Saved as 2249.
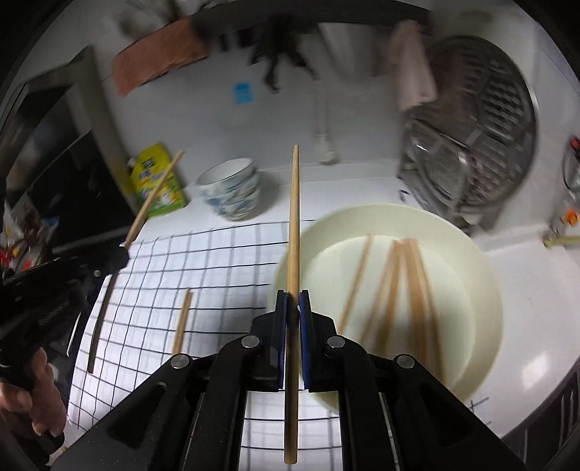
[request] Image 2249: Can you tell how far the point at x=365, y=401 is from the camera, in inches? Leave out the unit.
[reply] 1.9
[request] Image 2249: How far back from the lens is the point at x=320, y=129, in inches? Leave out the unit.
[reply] 16.7
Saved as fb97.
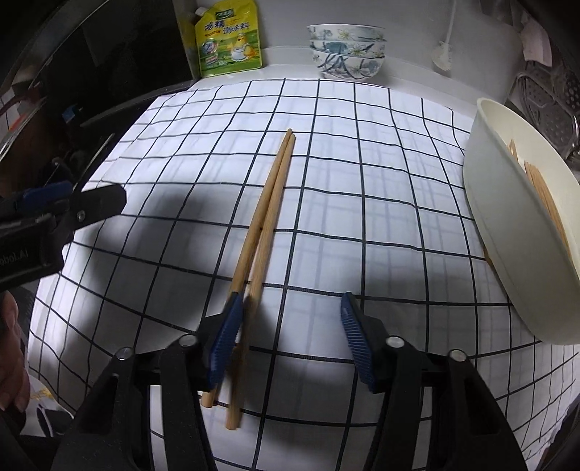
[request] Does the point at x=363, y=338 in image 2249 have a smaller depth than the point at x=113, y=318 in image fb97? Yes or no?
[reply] no
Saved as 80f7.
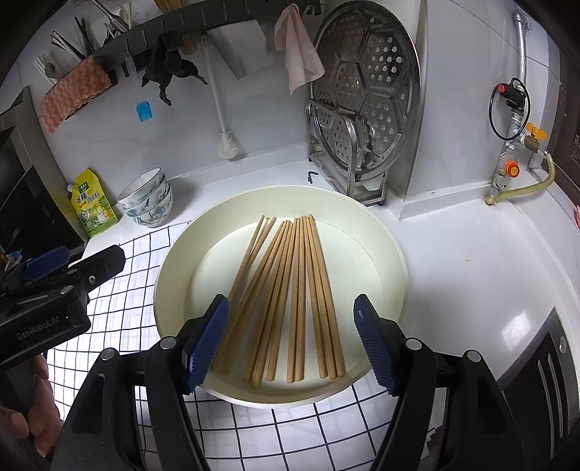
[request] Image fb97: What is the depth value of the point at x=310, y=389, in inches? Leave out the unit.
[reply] 4.1
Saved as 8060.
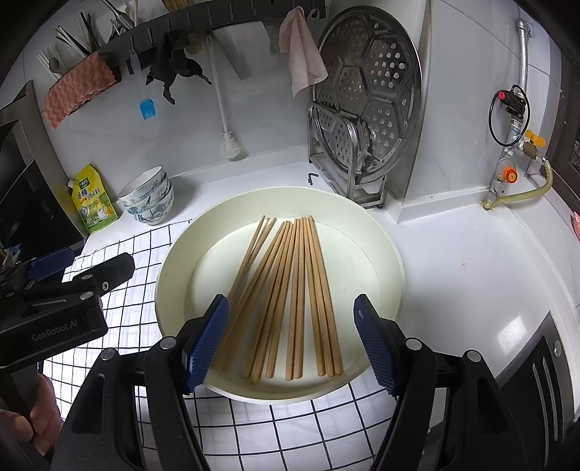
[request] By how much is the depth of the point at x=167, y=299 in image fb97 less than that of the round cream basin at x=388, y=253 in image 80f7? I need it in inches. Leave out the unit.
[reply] 4.8
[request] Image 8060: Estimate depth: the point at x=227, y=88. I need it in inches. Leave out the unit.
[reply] 14.5
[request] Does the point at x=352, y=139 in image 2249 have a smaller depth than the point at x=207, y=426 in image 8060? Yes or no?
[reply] no
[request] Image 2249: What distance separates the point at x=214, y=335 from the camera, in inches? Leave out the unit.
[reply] 11.2
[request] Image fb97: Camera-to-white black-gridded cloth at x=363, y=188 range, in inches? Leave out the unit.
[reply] 6.6
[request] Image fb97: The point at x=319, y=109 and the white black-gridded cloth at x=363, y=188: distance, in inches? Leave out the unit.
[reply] 5.2
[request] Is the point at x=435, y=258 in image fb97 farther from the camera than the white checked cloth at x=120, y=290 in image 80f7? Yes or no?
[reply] no
